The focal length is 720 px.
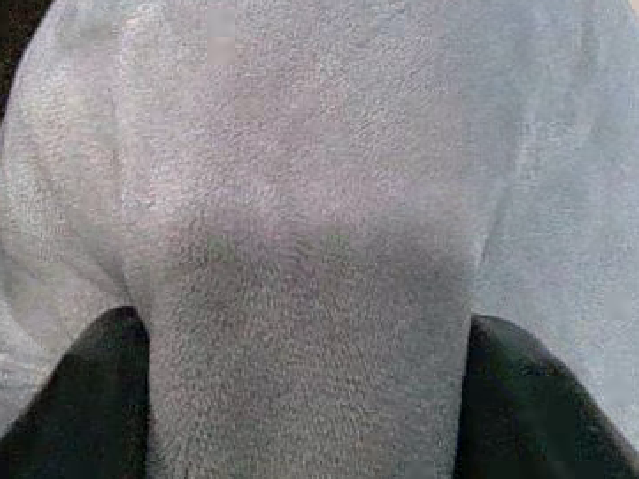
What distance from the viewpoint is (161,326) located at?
79mm

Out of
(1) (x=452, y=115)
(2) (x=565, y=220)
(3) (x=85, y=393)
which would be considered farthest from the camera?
(2) (x=565, y=220)

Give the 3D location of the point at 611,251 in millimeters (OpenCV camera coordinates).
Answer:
(54, 2, 141)

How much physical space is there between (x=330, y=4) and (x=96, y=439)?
0.06m

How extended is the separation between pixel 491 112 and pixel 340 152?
23mm

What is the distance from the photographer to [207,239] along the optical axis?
0.08m

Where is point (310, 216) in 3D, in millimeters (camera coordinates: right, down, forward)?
(-1, -2, 81)

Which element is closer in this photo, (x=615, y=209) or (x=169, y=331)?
(x=169, y=331)

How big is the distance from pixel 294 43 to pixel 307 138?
0.01 m

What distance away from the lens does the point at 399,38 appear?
0.09 m

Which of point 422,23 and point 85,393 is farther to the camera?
point 422,23

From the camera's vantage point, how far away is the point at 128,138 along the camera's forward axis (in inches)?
3.41

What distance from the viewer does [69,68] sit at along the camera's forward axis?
95mm

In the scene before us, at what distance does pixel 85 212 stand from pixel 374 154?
0.04 metres

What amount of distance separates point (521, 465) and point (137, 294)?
0.150ft

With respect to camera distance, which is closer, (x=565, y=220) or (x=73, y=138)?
(x=73, y=138)

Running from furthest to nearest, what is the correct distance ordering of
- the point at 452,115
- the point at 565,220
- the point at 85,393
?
the point at 565,220 → the point at 452,115 → the point at 85,393

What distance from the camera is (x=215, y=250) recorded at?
0.262ft

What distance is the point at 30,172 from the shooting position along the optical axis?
10.0cm

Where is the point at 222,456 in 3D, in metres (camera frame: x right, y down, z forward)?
(-0.010, 0.023, 0.074)

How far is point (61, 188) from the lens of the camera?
0.10 metres

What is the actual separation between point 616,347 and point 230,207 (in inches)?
3.56

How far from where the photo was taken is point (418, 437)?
0.247ft
